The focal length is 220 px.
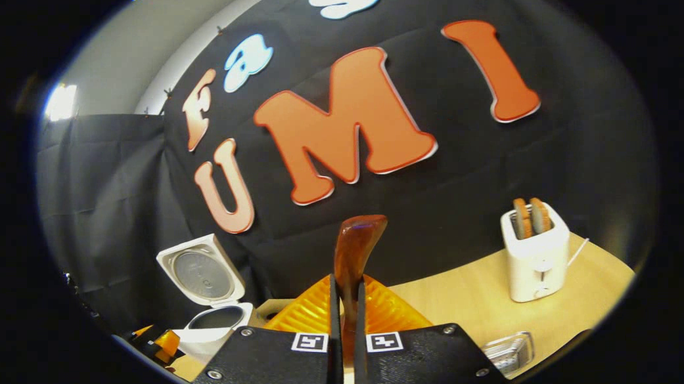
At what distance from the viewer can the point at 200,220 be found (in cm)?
62.3

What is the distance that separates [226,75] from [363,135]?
45.7 cm

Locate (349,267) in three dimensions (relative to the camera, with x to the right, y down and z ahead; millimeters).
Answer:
(4, 51, 118)

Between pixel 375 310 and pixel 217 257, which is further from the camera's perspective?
pixel 217 257

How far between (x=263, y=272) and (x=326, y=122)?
0.556 metres

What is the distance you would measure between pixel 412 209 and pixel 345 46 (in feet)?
1.397

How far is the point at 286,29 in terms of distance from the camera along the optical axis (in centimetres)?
37.8

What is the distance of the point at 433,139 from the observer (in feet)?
1.180

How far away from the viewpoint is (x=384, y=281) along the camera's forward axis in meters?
0.469

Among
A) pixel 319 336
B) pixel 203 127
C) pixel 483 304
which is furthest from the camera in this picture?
pixel 203 127

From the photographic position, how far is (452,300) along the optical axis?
38.0cm

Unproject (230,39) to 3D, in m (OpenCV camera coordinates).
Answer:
(-0.350, -0.529, 0.412)

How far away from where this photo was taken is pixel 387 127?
0.378 meters

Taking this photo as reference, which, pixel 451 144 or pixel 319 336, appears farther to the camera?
pixel 451 144

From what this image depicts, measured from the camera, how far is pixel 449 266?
1.418ft

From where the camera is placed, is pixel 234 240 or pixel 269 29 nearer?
pixel 269 29

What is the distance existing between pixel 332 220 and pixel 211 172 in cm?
42.2

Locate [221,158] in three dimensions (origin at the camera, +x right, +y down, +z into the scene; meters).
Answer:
(-0.345, -0.105, 0.525)

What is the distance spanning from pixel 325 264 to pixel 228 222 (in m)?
0.333

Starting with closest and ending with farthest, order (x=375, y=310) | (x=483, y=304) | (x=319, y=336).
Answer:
(x=319, y=336), (x=375, y=310), (x=483, y=304)

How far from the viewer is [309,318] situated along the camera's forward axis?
0.288ft

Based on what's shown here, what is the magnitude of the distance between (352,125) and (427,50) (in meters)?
0.247

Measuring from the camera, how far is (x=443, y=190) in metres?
0.377
